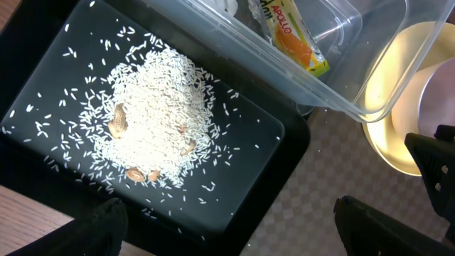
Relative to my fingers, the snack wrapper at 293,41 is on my right.
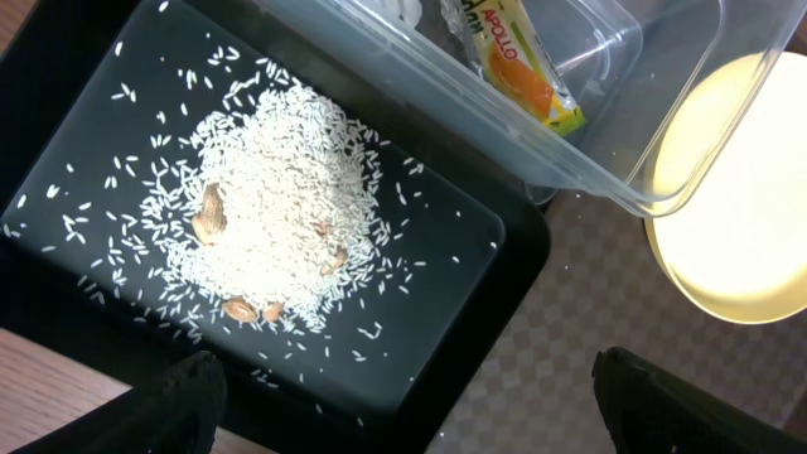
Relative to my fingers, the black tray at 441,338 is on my right.
